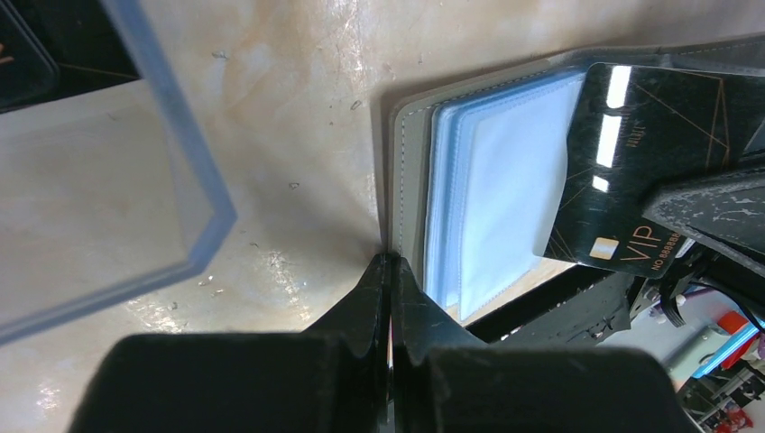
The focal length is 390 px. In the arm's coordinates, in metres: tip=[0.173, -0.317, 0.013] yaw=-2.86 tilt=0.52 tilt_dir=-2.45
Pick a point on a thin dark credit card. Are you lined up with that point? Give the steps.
Thin dark credit card: pixel (665, 122)
Going straight down, the gripper lands at: (384, 261)
Offset right in the picture ≈ 0.089 m
Offset up in the picture ≈ 0.052 m
Picture right, in the arm's axes = (cos(yaw), sin(yaw)) = (cos(-2.86), sin(-2.86)) = (-0.961, -0.278)
Picture up, in the arm's axes = (-sin(yaw), cos(yaw)) = (0.278, -0.961)
Move = offset right × picture right + offset up × picture up = 0.089 × (-0.961, -0.278) + 0.052 × (0.278, -0.961) = (-0.071, -0.075) m
Goal = tip + move = (0.173, -0.317) + (-0.071, -0.075) = (0.102, -0.392) m
Distance to move = √((-0.071)² + (-0.075)²) = 0.103 m
Lined up (within 0.02 m)? 0.103 ≥ 0.02, so no
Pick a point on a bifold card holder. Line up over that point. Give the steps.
Bifold card holder: pixel (535, 146)
Going straight down, the gripper lands at: (384, 261)
Offset right in the picture ≈ 0.054 m
Offset up in the picture ≈ 0.043 m
Picture right, in the arm's axes = (cos(yaw), sin(yaw)) = (cos(-2.86), sin(-2.86)) = (-0.961, -0.278)
Picture up, in the arm's axes = (-sin(yaw), cos(yaw)) = (0.278, -0.961)
Move = offset right × picture right + offset up × picture up = 0.054 × (-0.961, -0.278) + 0.043 × (0.278, -0.961) = (-0.040, -0.056) m
Goal = tip + move = (0.173, -0.317) + (-0.040, -0.056) = (0.133, -0.373) m
Distance to move = √((-0.040)² + (-0.056)²) = 0.069 m
Already lined up (within 0.02 m)? 0.069 ≥ 0.02, so no
